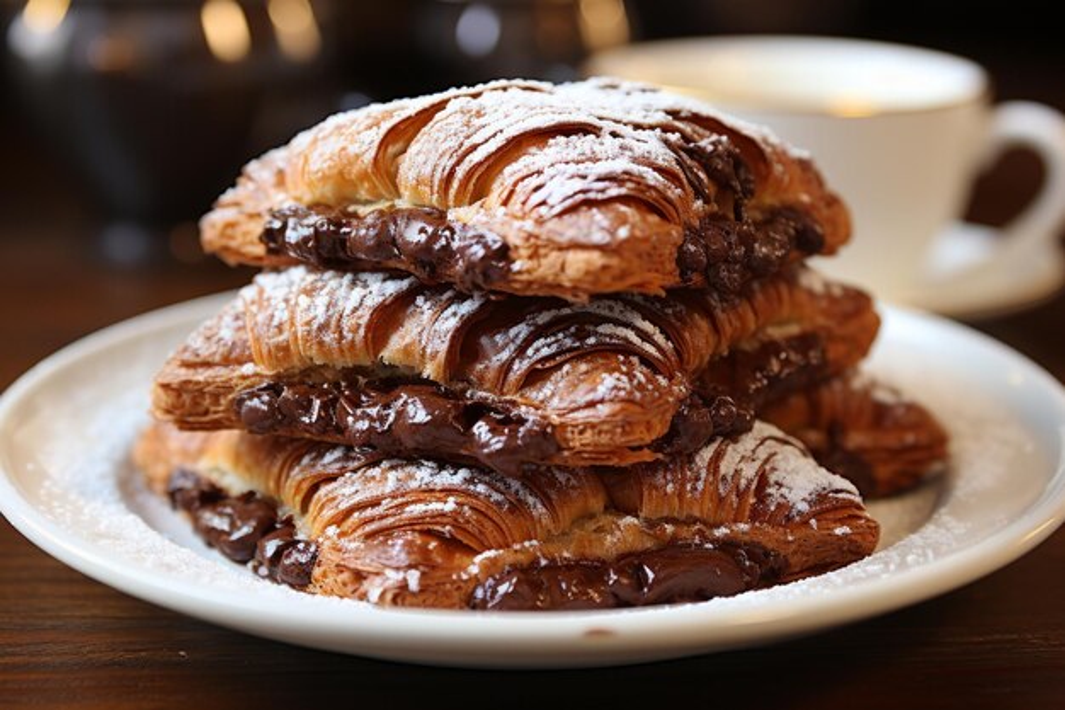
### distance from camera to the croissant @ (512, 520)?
Around 38.1 cm.

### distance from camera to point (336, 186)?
Around 40.6 cm.

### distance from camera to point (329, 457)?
Around 40.4 cm.

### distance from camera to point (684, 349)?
Around 39.6 cm.

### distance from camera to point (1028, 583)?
Around 41.5 cm.

